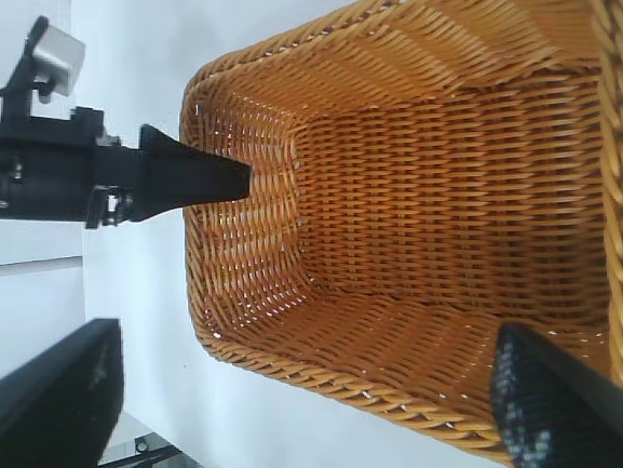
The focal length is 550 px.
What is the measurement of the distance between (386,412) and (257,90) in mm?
212

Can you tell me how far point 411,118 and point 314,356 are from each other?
0.15 m

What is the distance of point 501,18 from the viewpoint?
0.765 feet

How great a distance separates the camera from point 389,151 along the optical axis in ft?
1.13

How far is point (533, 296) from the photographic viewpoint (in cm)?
28.4

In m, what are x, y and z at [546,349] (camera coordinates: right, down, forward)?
(0.044, 0.022, 0.106)

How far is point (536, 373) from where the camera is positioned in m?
0.10

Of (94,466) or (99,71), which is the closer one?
(94,466)

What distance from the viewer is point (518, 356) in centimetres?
11.0

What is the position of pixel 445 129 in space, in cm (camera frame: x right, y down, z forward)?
(7.6, -6.0, 31.4)

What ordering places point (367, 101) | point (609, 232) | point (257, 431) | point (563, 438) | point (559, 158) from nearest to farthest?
point (563, 438), point (609, 232), point (559, 158), point (367, 101), point (257, 431)

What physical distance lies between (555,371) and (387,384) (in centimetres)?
17.8

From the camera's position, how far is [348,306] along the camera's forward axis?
35.8cm

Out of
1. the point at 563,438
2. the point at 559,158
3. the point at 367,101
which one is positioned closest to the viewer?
the point at 563,438

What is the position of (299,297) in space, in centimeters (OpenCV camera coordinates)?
(-0.9, 4.6, 39.9)

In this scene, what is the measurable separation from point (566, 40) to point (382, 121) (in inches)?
4.93

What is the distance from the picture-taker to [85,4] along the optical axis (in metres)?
0.70

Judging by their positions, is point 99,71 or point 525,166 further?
point 99,71

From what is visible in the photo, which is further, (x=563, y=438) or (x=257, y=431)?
(x=257, y=431)

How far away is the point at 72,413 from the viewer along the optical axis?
0.321 feet

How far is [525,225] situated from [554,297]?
0.126 feet

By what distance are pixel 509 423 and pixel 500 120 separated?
21.1 centimetres

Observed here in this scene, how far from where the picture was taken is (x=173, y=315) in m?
0.58
